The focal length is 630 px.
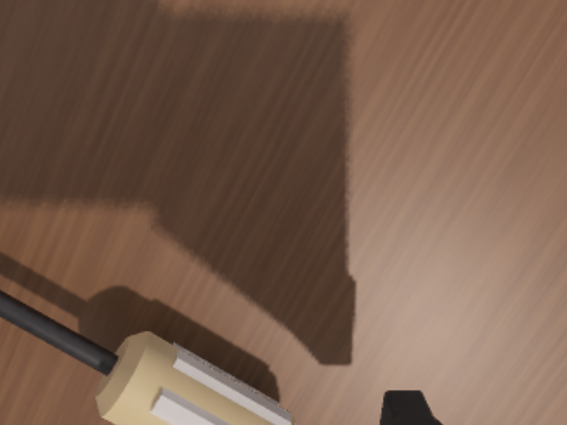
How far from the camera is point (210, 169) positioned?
5.29 inches

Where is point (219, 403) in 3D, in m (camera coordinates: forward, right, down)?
(0.133, -0.014, 0.040)

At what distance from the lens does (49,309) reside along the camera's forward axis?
141mm

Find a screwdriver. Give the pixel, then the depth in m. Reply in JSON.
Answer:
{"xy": [165, 398], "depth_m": 0.127}

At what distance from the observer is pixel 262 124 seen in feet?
0.435

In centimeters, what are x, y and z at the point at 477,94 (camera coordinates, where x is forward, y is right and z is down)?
(13.5, 4.0, -2.5)

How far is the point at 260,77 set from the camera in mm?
130

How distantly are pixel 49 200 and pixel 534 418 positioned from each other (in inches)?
5.02

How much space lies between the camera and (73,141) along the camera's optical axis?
0.130 m

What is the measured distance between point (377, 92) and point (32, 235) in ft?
0.265

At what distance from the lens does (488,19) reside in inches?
5.15

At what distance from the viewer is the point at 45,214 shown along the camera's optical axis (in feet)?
0.439

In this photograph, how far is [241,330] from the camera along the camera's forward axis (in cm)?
14.7
